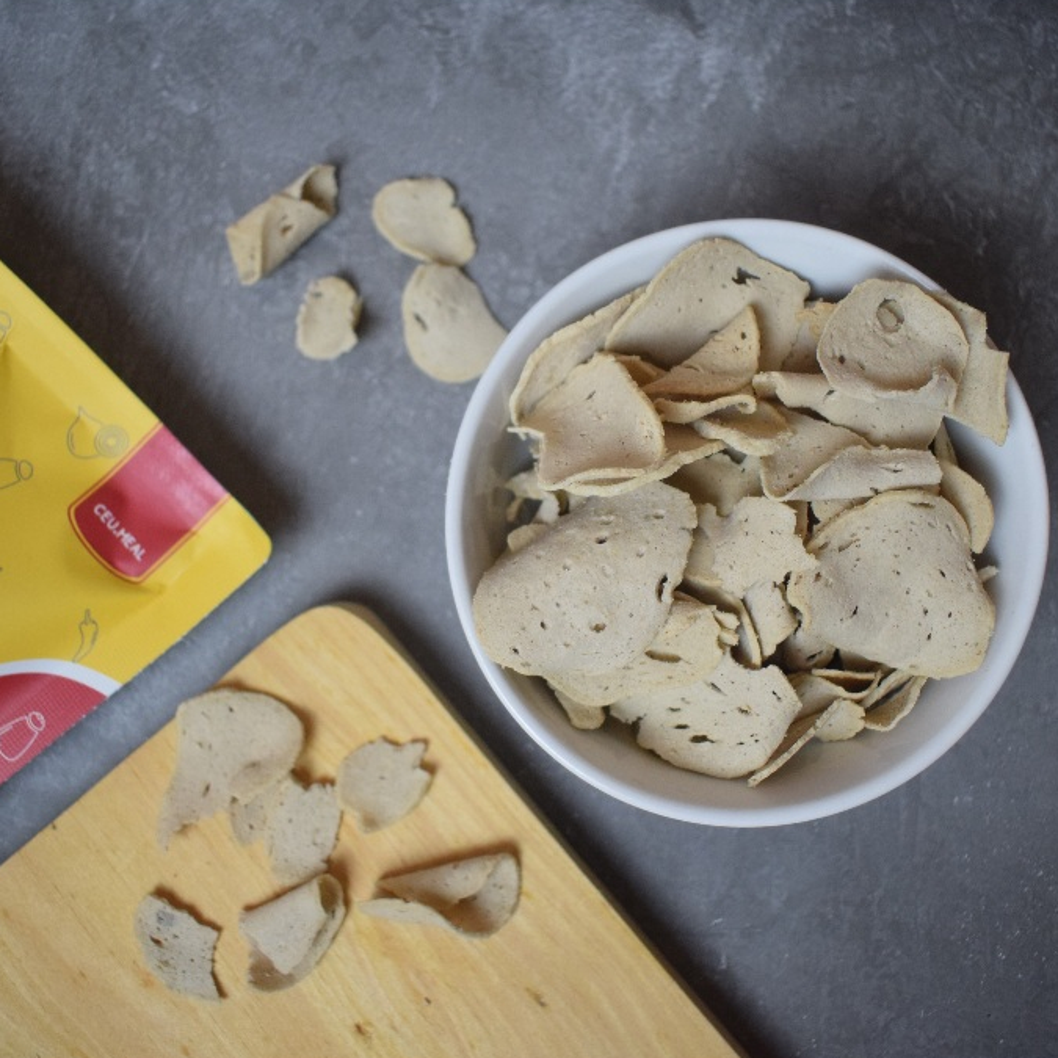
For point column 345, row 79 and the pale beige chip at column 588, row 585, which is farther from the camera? That's point column 345, row 79.
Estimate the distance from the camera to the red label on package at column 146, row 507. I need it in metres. That's 0.431 metres.
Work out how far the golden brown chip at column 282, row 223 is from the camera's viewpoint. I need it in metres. The camera is 0.429 metres from the golden brown chip at column 282, row 223.
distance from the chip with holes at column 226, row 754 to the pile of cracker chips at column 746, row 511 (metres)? 0.166 metres
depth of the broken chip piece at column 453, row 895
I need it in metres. Roughly 0.427 metres from the viewpoint.
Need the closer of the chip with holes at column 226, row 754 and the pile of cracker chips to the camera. Should be the pile of cracker chips.
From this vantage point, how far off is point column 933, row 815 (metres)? The depth is 0.435 metres.
